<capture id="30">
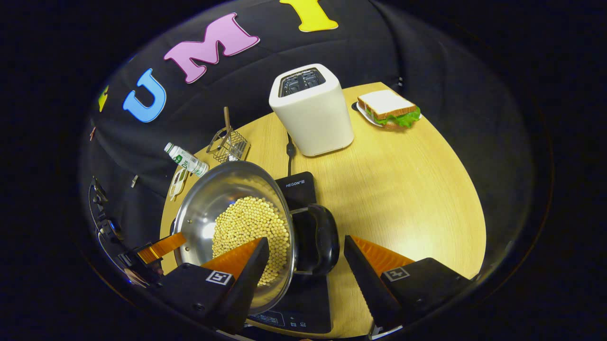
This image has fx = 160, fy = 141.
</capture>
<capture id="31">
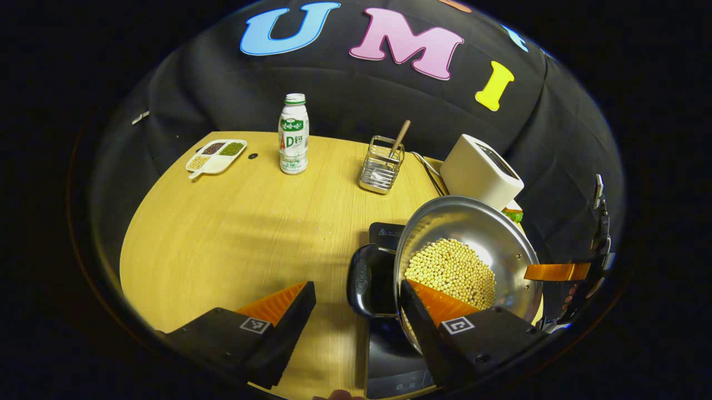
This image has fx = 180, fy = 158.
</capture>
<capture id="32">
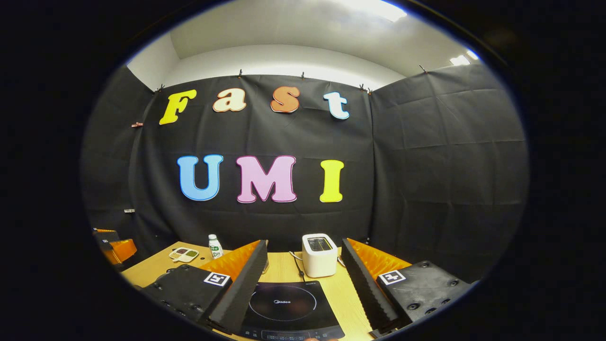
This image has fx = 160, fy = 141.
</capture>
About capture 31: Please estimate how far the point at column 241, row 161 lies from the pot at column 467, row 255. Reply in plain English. About 55 cm.
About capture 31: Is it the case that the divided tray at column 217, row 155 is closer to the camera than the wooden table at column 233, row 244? no
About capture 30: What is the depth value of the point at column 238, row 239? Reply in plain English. About 21 cm from the camera.
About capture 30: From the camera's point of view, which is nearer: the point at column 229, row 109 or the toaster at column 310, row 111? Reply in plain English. Going with the toaster at column 310, row 111.
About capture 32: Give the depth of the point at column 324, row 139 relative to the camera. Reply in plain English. Estimated at 105 cm.
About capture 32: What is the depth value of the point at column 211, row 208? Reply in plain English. Roughly 86 cm from the viewpoint.
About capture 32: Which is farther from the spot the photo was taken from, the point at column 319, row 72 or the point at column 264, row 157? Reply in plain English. The point at column 319, row 72.
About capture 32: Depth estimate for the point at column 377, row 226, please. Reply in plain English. Looks like 99 cm.
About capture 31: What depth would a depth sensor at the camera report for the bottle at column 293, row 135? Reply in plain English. Depth: 31 cm.
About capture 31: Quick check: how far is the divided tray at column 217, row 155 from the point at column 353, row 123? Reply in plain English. That's roughly 47 cm.
